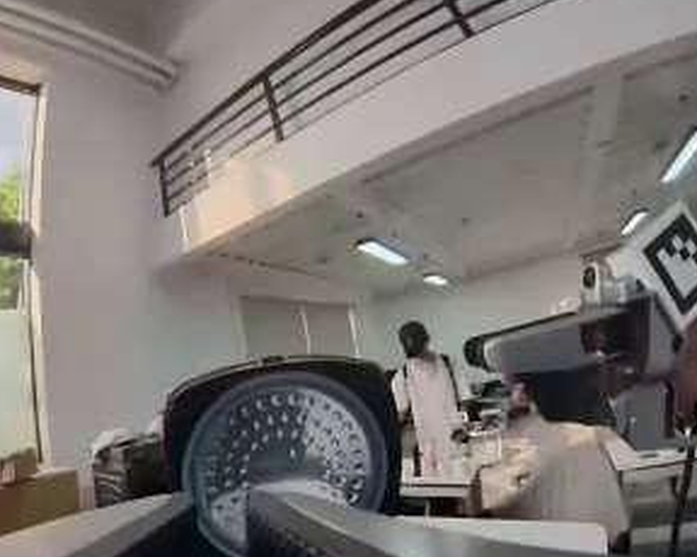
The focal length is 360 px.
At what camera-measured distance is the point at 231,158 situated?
318.5cm

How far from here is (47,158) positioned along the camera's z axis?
251.3 centimetres

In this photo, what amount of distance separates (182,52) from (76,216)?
7.957 feet

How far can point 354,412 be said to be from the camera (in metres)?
0.398

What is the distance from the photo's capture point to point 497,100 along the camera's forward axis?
2040 mm

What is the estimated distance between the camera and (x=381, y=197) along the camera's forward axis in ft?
11.484

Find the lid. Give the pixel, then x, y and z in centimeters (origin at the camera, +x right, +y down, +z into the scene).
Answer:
[286,441], at (-6.1, 18.1, 37.9)

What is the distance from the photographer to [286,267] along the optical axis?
17.071ft

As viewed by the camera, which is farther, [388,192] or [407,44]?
[388,192]

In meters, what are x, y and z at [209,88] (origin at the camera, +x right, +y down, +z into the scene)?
(-1.341, -2.062, 3.498)

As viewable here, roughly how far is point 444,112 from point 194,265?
9.601ft

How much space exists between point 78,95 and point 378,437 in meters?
4.339

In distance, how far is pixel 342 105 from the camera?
246.6cm

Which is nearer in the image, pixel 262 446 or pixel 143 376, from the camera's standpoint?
pixel 262 446

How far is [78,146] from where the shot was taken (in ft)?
9.340

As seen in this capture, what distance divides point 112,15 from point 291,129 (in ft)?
10.415

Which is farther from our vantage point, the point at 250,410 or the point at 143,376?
the point at 143,376

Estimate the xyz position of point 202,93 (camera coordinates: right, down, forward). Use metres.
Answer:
(-1.444, -2.050, 3.547)
